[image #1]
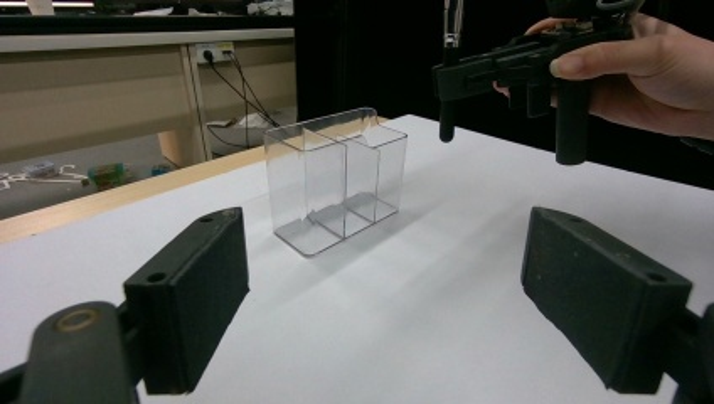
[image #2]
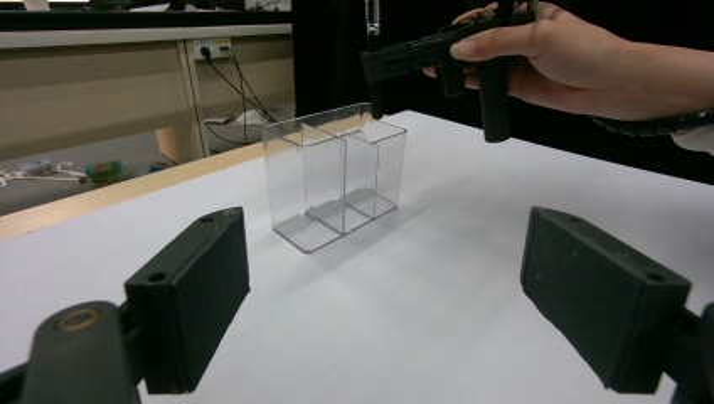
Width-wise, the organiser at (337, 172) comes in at 5.3 in.
